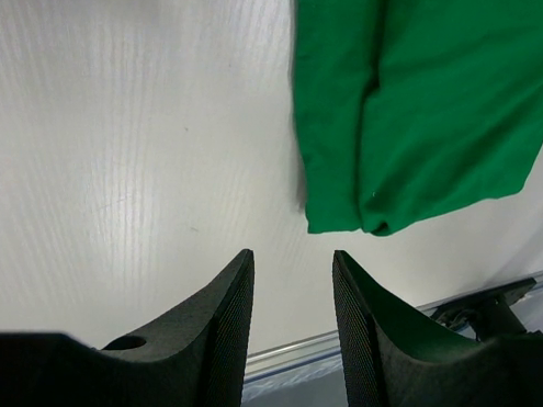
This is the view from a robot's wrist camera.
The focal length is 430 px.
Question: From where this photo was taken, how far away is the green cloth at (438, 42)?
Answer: Roughly 7.9 inches.

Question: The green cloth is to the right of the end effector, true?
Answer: Yes.

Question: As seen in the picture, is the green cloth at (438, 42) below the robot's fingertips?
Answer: No.

